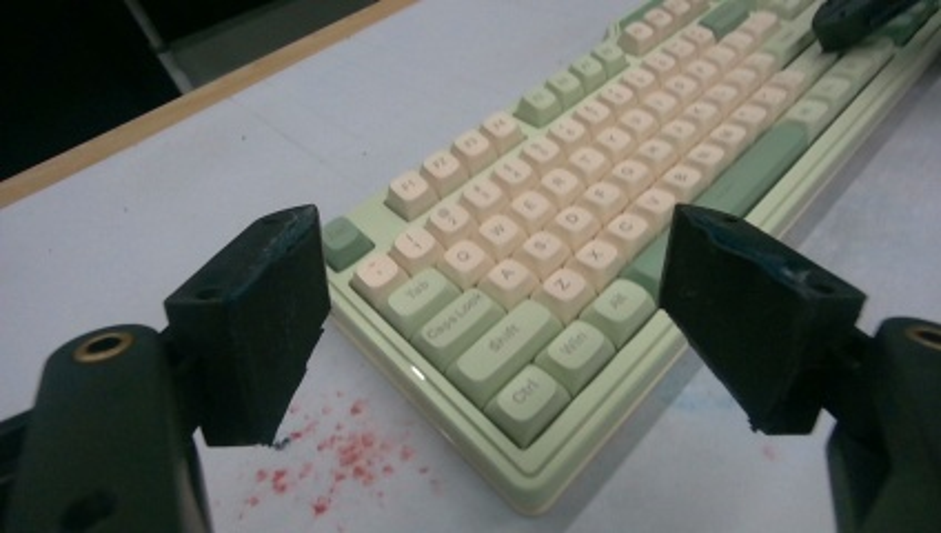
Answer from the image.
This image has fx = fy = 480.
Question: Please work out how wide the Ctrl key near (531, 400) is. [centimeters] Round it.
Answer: 2 centimeters

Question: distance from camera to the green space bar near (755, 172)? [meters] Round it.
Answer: 0.20 meters

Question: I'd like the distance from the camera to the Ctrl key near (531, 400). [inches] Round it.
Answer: 6 inches

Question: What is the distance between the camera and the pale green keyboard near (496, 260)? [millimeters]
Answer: 191 millimeters

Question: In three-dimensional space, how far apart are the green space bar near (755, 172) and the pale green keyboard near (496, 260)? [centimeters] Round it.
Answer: 11 centimeters

